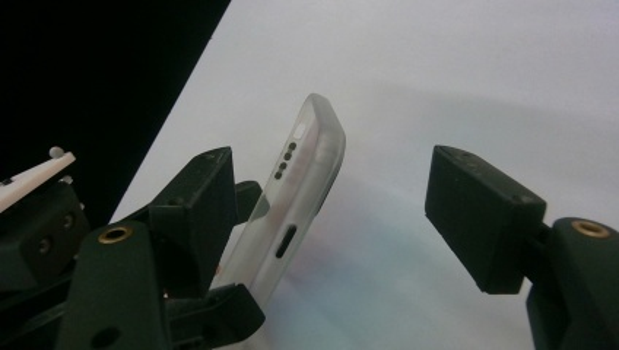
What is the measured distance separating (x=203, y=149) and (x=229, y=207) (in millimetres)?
290

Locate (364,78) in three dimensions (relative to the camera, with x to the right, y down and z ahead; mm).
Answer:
(46, -81, 267)

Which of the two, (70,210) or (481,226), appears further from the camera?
(70,210)

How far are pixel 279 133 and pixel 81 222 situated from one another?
17.6 cm

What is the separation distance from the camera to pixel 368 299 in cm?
19.8

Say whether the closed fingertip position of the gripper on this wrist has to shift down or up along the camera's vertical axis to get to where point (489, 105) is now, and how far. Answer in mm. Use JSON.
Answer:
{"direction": "up", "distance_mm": 50}

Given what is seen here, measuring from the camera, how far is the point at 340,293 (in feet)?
0.69

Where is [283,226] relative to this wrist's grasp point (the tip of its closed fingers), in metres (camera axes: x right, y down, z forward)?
(-0.018, 0.013, 0.004)

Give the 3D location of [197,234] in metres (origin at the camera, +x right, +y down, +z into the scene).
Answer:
(-0.027, 0.014, 0.076)

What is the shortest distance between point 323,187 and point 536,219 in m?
0.06

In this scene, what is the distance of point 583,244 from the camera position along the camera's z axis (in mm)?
61

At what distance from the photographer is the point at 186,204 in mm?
72

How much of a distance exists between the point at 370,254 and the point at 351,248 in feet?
0.05

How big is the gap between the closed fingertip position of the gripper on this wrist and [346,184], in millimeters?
128

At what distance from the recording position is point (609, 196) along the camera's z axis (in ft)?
0.49

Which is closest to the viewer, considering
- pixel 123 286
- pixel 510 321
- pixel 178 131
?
pixel 123 286

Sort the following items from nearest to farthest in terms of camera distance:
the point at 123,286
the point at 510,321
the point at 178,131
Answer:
the point at 123,286 < the point at 510,321 < the point at 178,131

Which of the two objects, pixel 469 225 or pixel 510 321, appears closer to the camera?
pixel 469 225

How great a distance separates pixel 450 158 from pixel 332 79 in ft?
0.69

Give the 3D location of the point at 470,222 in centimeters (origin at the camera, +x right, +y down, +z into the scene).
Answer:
(4.3, 1.3, 8.4)

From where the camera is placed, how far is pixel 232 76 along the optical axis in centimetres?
39.1

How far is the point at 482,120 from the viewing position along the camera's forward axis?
197 millimetres

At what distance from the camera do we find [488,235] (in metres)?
0.08

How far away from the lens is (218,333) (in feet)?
0.40

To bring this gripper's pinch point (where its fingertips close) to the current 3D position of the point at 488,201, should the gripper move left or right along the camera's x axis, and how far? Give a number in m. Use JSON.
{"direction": "right", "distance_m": 0.035}

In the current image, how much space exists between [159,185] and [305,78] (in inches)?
9.08

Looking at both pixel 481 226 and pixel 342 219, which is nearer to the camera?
pixel 481 226
